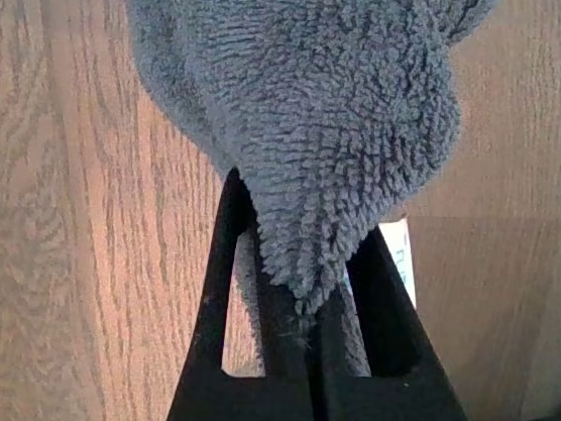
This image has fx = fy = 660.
Farther one, the spot at pixel [88, 354] or the spot at pixel [94, 73]? Reply in plain English.
As for the spot at pixel [88, 354] and the spot at pixel [94, 73], the farther away is the spot at pixel [88, 354].
Could you estimate how far the spot at pixel [64, 40] is from the camera? Report lengths in meters. Reply in plain English.
The camera sees the spot at pixel [64, 40] at a depth of 0.434 meters.
Give me the depth of the spot at pixel [546, 313]. Report lengths in meters. Reply in plain English.
The range from the camera to the spot at pixel [546, 313] is 0.545 meters.
Distance of the spot at pixel [434, 239] from the lens? Report lengths in meters. Reply in plain English.
The distance between the lens and the spot at pixel [434, 239] is 0.512 meters.
Can you tell how far the spot at pixel [514, 69] is from the camera? Report lengths in meters. Reply in plain English.
In camera coordinates, the spot at pixel [514, 69] has a depth of 0.465 meters.
Distance of the spot at pixel [548, 71] from the lens? Report lengths in meters. Reply in plain English.
The spot at pixel [548, 71] sits 0.467 meters from the camera.
What is the distance between the spot at pixel [434, 239] and the spot at pixel [514, 69], measured point to point? Report lengths in meters. Reply in plain English.
The spot at pixel [434, 239] and the spot at pixel [514, 69] are 0.136 meters apart.
